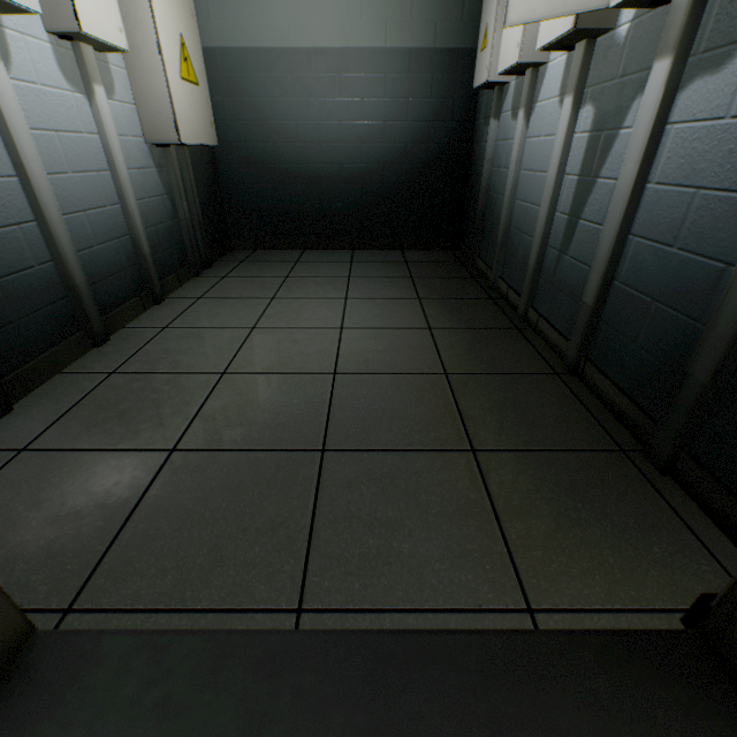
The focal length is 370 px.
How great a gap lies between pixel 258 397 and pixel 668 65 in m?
1.75

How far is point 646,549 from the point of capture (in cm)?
92

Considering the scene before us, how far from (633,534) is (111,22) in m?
2.98

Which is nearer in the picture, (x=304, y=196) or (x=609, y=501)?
(x=609, y=501)

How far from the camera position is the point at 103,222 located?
77.1 inches

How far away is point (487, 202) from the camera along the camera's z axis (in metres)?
2.93

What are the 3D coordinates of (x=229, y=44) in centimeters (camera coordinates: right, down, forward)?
(-113, -265, 301)

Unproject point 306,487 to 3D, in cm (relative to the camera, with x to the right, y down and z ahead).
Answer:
(-18, 35, 109)

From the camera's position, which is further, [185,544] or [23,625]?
[185,544]

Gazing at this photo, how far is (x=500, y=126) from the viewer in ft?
8.69

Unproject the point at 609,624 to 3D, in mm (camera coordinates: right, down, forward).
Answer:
(509, 540, 777)

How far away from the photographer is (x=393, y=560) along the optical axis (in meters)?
0.90

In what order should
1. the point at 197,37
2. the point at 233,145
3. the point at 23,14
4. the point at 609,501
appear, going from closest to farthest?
1. the point at 609,501
2. the point at 23,14
3. the point at 197,37
4. the point at 233,145

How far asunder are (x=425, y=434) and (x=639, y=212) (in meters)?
1.08

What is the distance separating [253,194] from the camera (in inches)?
140

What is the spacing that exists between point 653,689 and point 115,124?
10.0 feet

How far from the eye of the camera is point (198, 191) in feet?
10.1

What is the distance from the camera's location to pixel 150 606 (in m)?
0.81

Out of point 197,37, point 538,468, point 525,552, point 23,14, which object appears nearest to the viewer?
point 525,552

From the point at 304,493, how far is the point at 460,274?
8.06 ft

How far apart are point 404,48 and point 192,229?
2274 mm

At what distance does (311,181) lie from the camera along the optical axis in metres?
3.51

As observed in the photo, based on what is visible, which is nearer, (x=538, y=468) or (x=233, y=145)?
(x=538, y=468)
